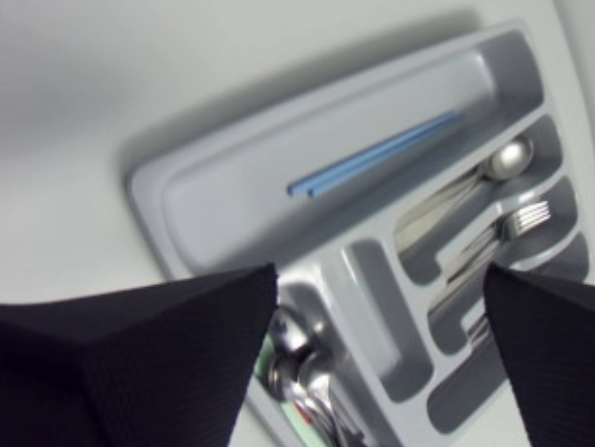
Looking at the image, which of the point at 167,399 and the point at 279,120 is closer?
the point at 167,399

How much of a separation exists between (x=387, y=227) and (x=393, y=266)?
0.025 metres

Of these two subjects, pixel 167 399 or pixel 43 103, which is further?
pixel 43 103

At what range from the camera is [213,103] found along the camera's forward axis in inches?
10.30

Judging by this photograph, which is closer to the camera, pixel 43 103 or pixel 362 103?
pixel 43 103

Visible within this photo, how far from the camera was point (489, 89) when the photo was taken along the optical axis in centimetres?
38.7

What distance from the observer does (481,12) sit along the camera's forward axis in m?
0.389

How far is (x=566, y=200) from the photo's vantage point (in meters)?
0.379

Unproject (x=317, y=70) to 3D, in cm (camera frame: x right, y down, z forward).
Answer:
(1.2, -10.7, 29.6)

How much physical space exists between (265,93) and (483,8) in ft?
0.914

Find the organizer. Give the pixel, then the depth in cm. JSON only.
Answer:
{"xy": [174, 204], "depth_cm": 25.1}

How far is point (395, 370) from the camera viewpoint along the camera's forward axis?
31.2 cm

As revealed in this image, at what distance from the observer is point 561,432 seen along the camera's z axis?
0.236 ft

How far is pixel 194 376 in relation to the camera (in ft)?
0.270

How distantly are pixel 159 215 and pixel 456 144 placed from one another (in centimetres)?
23.8

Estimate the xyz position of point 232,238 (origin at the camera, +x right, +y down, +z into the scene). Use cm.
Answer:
(-4.0, 1.0, 26.9)

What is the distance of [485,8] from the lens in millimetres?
392

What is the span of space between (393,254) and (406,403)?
0.363ft
